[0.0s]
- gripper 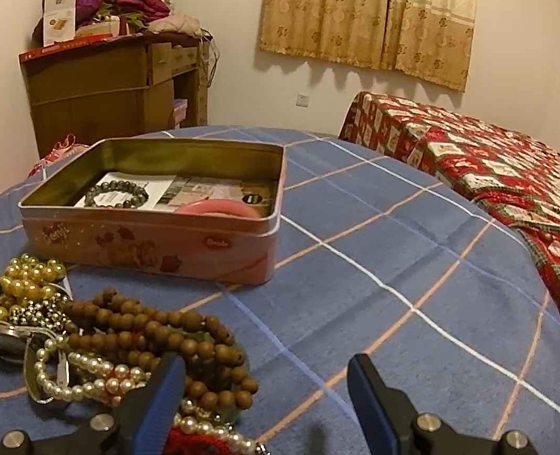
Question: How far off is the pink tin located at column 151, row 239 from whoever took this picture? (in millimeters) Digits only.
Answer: 192

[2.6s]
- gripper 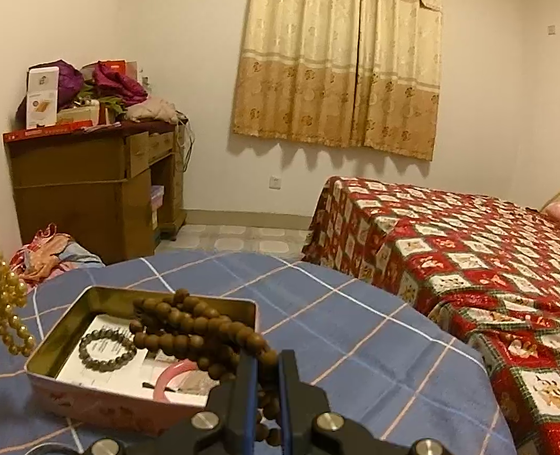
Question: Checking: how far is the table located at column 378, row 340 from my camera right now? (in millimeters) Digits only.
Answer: 351

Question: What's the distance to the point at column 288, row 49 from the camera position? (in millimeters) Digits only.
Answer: 2006

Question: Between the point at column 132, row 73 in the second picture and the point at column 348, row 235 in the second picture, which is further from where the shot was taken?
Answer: point at column 132, row 73 in the second picture

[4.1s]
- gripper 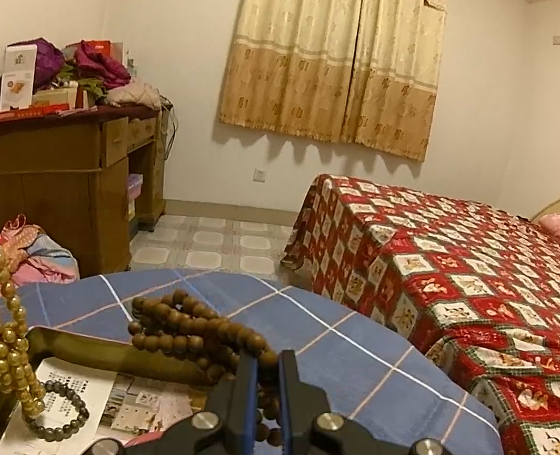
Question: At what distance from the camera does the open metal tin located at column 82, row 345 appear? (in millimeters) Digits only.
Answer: 232

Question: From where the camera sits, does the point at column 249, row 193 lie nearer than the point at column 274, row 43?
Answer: No

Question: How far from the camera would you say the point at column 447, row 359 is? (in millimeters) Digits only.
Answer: 413

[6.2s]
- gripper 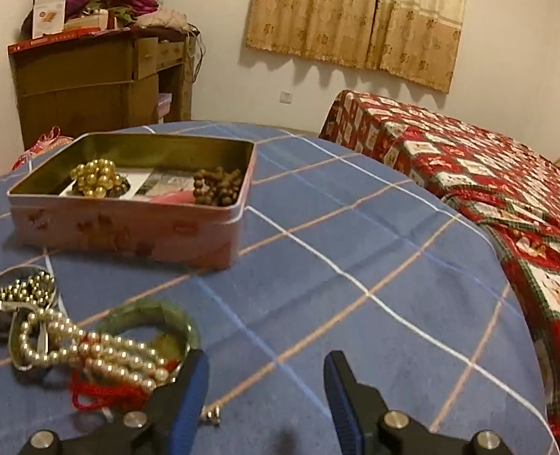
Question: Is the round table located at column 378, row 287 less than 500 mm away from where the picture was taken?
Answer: Yes

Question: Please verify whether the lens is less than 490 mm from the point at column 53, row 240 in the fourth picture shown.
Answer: Yes

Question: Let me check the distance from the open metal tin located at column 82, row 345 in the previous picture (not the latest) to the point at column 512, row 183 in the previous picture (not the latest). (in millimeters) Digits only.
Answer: 3076

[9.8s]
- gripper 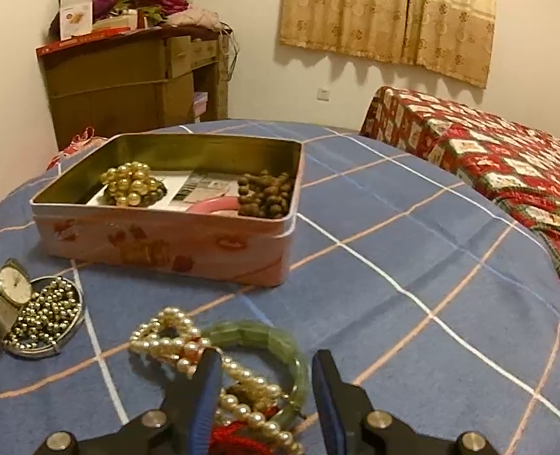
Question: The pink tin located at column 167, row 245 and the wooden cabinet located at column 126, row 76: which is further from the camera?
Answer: wooden cabinet

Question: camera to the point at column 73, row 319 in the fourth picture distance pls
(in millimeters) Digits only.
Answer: 164

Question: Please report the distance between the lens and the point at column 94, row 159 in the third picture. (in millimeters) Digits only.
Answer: 976

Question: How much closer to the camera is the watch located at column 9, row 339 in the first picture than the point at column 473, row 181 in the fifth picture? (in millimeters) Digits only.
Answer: 404

